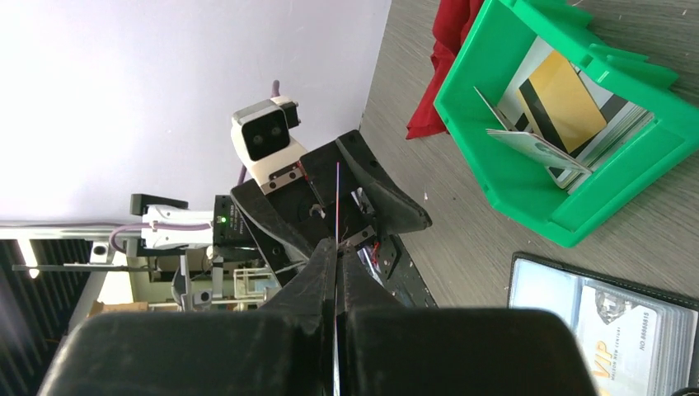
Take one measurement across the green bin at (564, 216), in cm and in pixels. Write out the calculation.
Physical size: about 18.2 cm
Edge pixels: (459, 54), (649, 184)
Apparent size = sqrt((649 - 459)^2 + (184 - 54)^2) = 230 px
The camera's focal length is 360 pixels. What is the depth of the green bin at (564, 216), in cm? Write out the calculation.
Distance from the camera = focal length * physical size / apparent size = 360 * 18.2 / 230 = 28.5 cm
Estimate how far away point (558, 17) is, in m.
0.271
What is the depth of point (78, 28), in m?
0.633
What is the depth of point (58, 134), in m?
0.733
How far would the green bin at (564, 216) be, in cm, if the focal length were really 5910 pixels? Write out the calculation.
Distance from the camera = focal length * physical size / apparent size = 5910 * 18.2 / 230 = 467.7 cm
